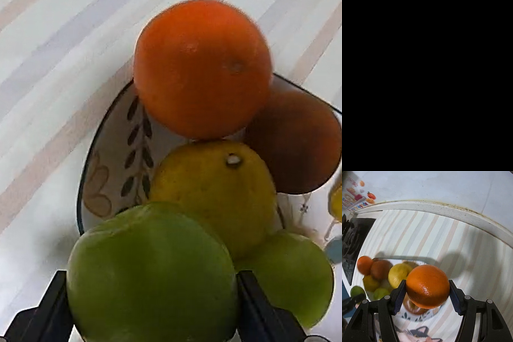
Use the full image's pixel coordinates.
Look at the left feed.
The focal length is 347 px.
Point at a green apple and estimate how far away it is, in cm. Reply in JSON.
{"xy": [152, 293], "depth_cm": 8.7}
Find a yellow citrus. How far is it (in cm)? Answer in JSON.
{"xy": [215, 193], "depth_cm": 13.3}
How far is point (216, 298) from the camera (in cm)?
9.2
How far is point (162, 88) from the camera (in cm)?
13.2
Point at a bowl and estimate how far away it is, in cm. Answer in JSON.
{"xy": [118, 141], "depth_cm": 16.7}
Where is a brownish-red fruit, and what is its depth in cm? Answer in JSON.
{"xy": [298, 141], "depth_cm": 15.0}
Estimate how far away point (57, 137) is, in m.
0.182
